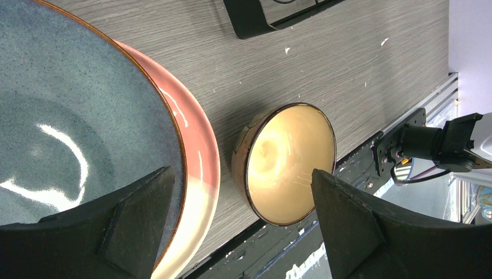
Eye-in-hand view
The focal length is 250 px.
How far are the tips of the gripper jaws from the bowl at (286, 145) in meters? 0.171
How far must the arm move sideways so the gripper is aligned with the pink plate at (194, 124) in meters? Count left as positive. +0.038
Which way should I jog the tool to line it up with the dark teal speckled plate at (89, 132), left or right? left
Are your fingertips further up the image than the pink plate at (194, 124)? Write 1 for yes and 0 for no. 0
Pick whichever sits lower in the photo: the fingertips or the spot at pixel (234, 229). the spot at pixel (234, 229)
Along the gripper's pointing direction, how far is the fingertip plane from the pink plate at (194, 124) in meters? 0.056
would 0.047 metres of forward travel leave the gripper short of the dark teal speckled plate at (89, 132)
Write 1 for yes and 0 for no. 0
